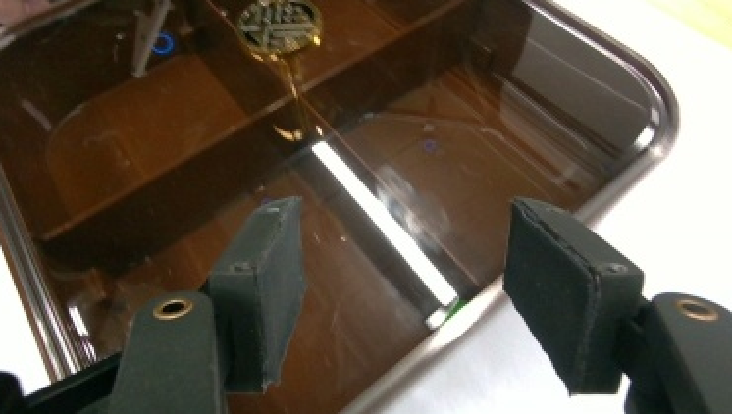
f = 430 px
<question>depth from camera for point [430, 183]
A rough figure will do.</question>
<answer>0.23 m.</answer>
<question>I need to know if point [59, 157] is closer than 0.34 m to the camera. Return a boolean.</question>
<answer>True</answer>
